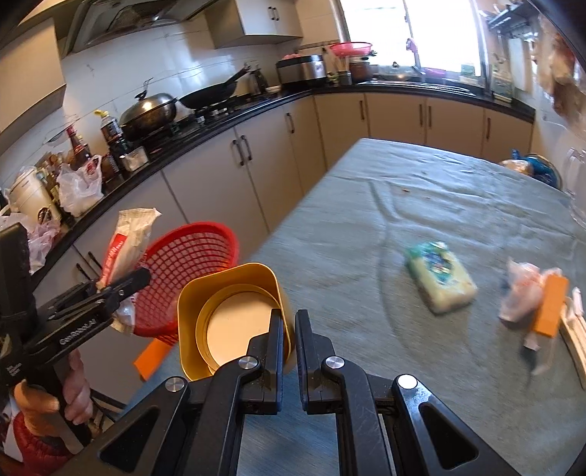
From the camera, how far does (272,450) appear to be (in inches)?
4.65

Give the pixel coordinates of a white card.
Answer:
(578,344)

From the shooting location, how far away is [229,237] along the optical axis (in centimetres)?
31.6

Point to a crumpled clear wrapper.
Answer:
(521, 292)

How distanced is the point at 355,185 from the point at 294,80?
1.369m

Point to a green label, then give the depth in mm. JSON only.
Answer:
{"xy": [442, 280], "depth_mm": 186}

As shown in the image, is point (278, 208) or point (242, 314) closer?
point (242, 314)

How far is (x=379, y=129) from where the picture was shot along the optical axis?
1.292m

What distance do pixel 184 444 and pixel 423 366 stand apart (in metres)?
0.181

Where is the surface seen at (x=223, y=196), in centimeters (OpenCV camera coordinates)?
(-29.6, -18.0, 96.8)

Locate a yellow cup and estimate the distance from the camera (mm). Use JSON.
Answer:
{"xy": [232, 319], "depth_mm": 134}

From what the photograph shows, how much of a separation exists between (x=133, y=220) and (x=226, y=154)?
81.1 cm

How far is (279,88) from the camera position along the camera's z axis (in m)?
1.431

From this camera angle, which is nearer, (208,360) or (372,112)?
(208,360)

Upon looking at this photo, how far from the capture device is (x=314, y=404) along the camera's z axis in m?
0.060

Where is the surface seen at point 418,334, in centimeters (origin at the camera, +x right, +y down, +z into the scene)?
(11.1, 8.2, 17.1)

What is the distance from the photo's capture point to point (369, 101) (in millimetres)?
1208

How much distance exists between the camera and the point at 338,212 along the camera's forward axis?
0.323 metres

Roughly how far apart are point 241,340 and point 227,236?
21.4 cm

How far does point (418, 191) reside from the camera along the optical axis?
1.090ft

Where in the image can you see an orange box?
(551,305)
